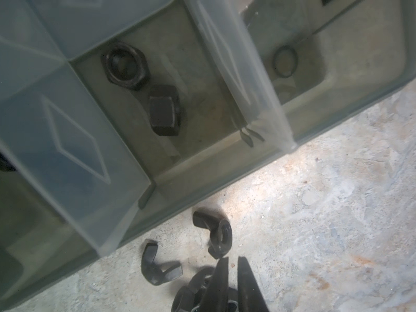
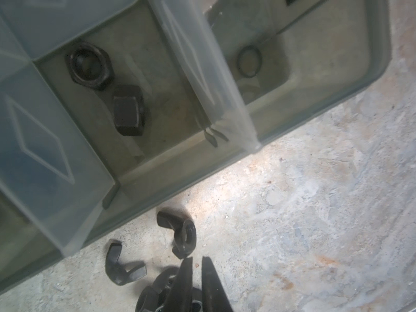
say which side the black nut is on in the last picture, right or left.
left
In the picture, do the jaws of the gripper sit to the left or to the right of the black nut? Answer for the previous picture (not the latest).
right
